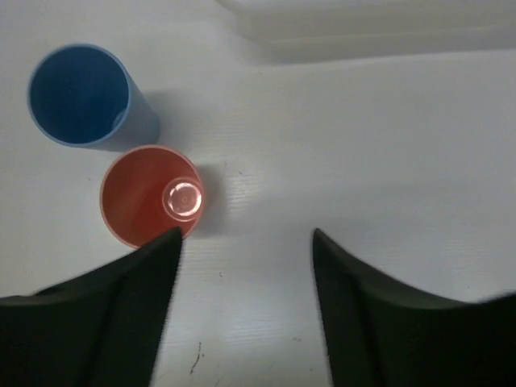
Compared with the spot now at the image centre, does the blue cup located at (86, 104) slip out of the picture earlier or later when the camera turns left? Later
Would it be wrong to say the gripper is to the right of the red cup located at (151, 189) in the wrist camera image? No
